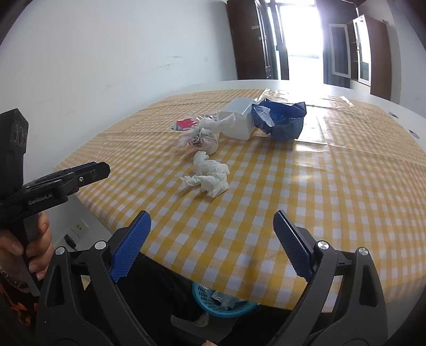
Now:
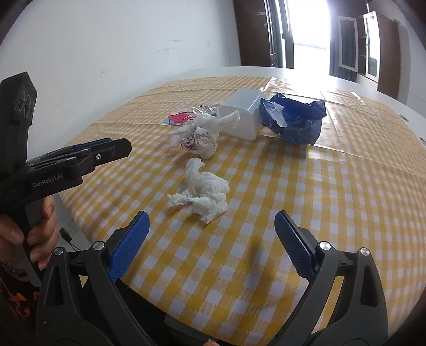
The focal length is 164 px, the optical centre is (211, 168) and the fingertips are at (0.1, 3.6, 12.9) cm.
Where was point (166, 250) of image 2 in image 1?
[179, 221]
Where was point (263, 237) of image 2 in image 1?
[258, 206]
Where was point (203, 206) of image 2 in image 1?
[209, 182]
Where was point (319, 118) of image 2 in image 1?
[300, 116]
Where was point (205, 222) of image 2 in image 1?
[211, 196]
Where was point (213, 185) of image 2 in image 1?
[216, 167]
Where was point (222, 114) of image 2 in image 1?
[221, 118]
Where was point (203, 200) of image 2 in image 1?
[209, 177]
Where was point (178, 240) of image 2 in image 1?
[189, 212]
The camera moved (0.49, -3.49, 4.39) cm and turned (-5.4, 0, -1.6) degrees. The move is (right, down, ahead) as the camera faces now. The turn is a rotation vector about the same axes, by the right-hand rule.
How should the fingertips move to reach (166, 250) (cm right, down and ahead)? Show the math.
In image 1: (179, 221)
Lens distortion: too large to triangulate
Depth by eye ~ 13.4 cm
Right of the camera ~ -4.2 cm
Down from the camera ~ 7.6 cm
From the fingertips = (right, down, depth) - fingertips = (-4.2, 7.6, 13.4) - (0.1, 3.6, 12.9) = (-4.3, 4.0, 0.5) cm
Would closing now pinch that exact spot? no
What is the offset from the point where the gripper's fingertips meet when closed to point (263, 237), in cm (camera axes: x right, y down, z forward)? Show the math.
In image 1: (258, 206)
Lens distortion: too large to triangulate
Depth by eye ~ 13.3 cm
Right of the camera ~ 4.6 cm
Down from the camera ~ 6.2 cm
From the fingertips = (right, down, depth) - fingertips = (4.6, 6.2, 13.3) - (0.1, 3.6, 12.9) = (4.5, 2.6, 0.4) cm
Would closing now pinch that exact spot? no
